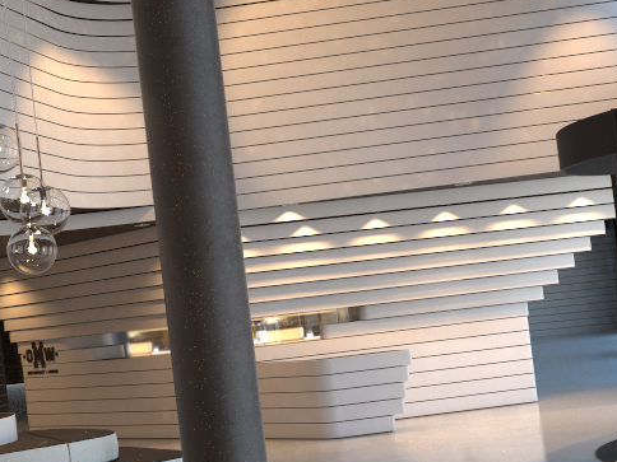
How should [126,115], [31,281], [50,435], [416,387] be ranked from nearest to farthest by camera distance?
[50,435] < [126,115] < [416,387] < [31,281]

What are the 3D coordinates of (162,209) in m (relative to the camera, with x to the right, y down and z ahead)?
(-0.64, -0.10, 4.92)

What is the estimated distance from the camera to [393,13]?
42.7 ft

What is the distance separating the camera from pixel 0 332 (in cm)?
1663

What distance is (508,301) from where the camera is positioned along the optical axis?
14.4m

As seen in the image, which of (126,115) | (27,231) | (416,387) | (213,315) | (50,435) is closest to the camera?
(27,231)

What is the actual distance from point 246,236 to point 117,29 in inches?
111

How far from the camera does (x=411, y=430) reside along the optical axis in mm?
12809

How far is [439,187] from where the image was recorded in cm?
1324

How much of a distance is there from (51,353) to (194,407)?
1138 cm

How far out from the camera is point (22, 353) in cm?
1616

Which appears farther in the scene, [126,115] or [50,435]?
[126,115]

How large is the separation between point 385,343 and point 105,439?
7628mm

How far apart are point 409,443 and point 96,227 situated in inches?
168

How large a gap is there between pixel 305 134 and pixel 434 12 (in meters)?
1.97

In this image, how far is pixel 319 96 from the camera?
42.5 ft

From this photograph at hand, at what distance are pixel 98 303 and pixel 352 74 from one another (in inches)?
185

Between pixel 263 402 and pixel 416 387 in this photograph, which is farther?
pixel 416 387

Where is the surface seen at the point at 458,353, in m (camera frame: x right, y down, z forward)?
(1.85, 1.54, 14.40)

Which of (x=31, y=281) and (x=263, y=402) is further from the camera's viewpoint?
(x=31, y=281)

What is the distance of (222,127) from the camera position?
498cm

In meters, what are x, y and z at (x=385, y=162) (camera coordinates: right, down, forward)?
(0.85, -0.77, 12.92)

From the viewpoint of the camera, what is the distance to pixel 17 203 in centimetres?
353
